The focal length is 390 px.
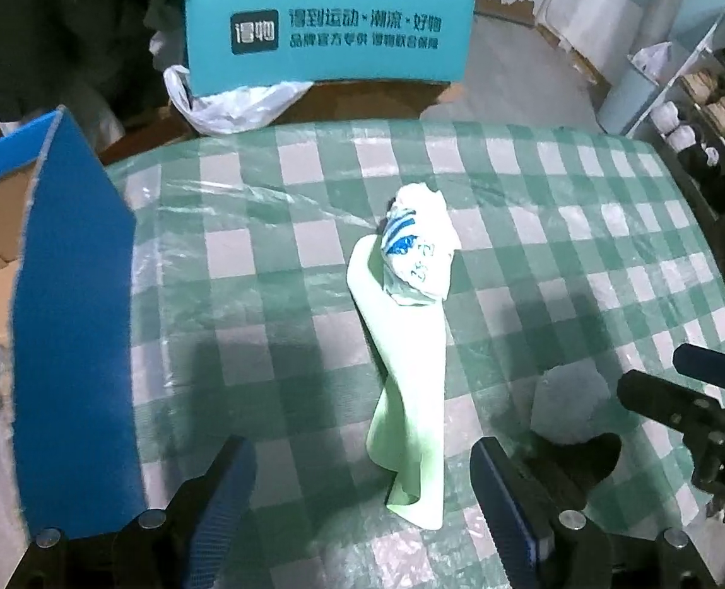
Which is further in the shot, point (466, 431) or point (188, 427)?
point (466, 431)

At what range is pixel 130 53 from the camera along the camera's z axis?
14.41 inches

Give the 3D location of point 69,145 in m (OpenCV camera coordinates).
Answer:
(-0.140, -0.077, 0.138)

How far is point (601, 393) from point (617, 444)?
0.04 metres

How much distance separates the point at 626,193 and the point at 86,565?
0.49 metres

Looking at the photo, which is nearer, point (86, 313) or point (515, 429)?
point (86, 313)

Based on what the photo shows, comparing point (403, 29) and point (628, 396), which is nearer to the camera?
point (628, 396)

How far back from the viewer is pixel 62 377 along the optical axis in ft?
0.38

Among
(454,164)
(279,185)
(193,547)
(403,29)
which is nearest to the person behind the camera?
(193,547)

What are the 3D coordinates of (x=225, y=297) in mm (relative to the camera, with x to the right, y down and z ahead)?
(-84, 1, 228)

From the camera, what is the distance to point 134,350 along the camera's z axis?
199 millimetres

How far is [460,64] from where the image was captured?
1.464 ft

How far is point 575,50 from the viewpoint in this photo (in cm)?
127.4

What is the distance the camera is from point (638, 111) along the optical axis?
0.89 metres

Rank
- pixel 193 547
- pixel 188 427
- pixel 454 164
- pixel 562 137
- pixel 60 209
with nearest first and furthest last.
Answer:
pixel 193 547
pixel 60 209
pixel 188 427
pixel 454 164
pixel 562 137

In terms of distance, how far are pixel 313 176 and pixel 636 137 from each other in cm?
122.1

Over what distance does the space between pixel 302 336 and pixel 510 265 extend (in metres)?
0.17

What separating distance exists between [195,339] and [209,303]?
0.081 ft

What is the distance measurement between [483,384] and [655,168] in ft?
1.27

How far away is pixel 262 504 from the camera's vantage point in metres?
0.18

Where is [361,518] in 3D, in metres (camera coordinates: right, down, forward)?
(0.000, 0.125, 0.191)

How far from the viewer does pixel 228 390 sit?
204mm

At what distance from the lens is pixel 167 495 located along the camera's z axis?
169 millimetres
